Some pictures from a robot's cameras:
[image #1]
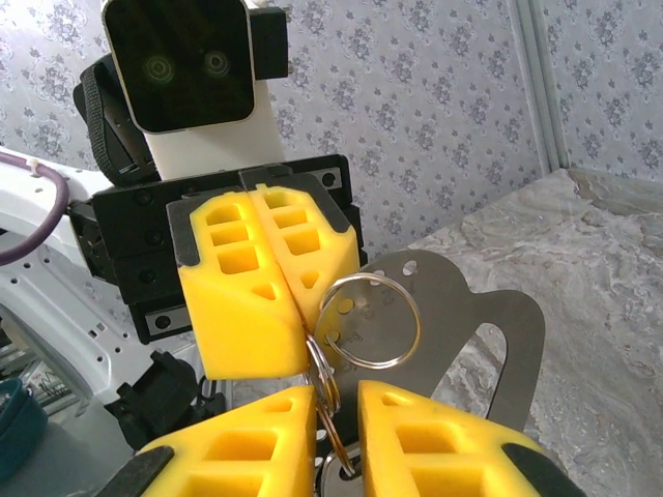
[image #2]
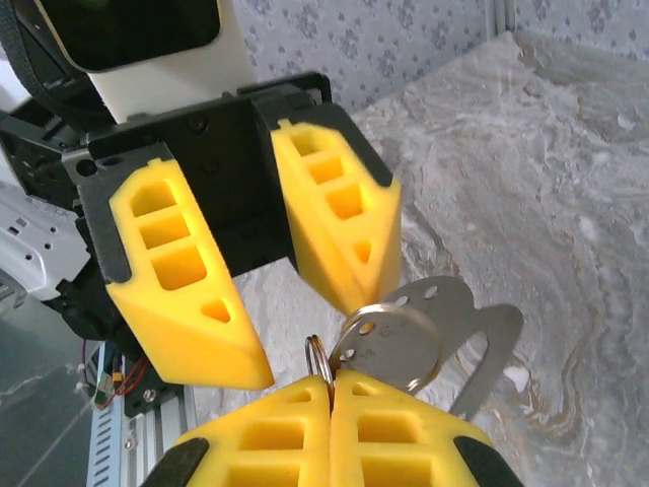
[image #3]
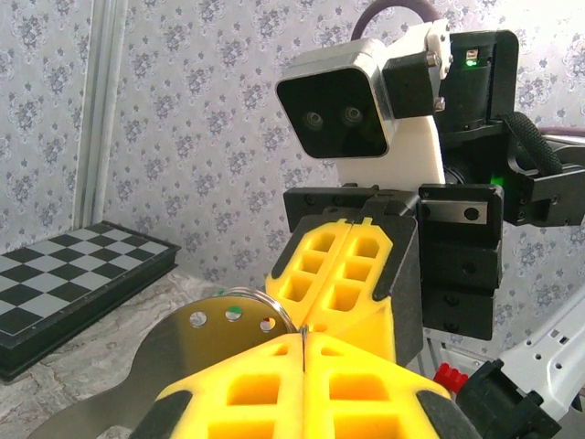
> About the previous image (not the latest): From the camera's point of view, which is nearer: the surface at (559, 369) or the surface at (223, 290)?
The surface at (223, 290).
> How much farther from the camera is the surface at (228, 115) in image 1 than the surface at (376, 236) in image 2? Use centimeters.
5.2 cm.
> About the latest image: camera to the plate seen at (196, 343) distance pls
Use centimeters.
10.7 cm.
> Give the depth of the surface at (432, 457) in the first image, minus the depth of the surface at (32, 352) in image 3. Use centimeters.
-34.9 cm.
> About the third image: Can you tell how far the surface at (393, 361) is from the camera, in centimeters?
12.3 cm.
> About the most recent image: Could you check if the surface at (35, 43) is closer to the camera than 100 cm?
Yes.
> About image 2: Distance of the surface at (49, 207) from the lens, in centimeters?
38.7 cm.
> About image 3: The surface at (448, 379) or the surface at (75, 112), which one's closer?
The surface at (448, 379).
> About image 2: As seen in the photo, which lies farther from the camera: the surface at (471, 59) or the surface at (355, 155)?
The surface at (471, 59).
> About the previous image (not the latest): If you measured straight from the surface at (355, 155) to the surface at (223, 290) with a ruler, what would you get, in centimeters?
5.4 cm.
